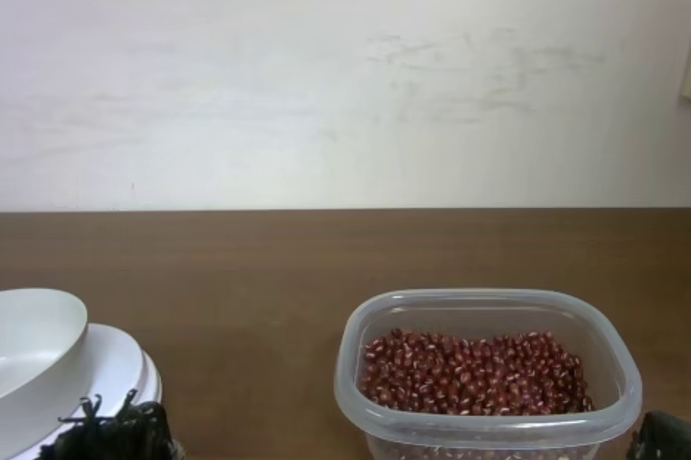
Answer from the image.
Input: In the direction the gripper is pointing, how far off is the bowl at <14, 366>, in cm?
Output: 17.3cm
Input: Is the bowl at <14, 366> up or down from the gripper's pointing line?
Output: down
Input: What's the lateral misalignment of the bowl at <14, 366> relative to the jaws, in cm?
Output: left: 25.3cm
